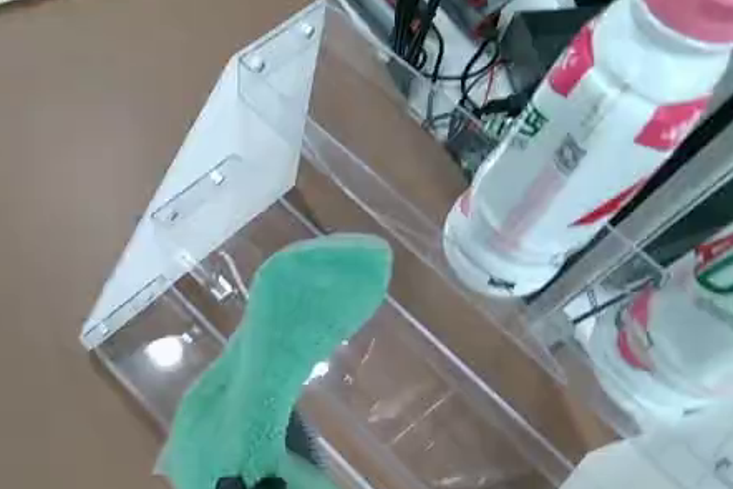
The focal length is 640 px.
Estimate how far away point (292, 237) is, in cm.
57.7
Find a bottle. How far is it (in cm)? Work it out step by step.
Pixel: (622, 96)
Edges: (557, 63), (673, 149)
Apparent size = √((673 - 557)² + (149 - 63)²) = 144 px
True size ≈ 5.3 cm
Depth = focal length · true size / apparent size = 640 · 5.3 / 144 = 23.6 cm
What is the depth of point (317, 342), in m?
0.17
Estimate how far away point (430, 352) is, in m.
0.54
